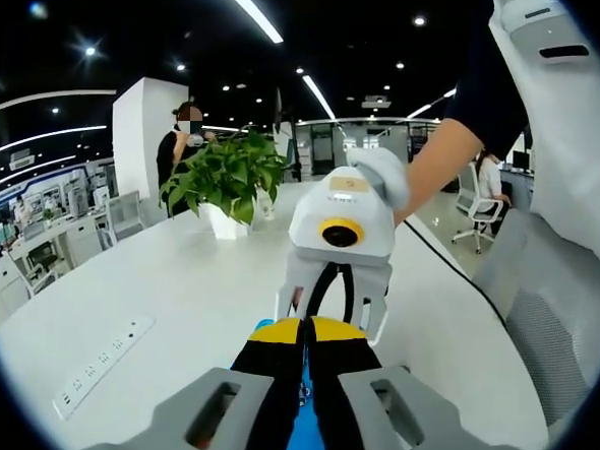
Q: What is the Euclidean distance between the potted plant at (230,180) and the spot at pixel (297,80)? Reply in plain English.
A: The distance is about 4.21 meters.
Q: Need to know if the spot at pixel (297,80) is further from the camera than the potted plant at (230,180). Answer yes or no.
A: Yes.
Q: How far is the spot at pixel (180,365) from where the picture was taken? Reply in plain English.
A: It's about 0.21 meters away.
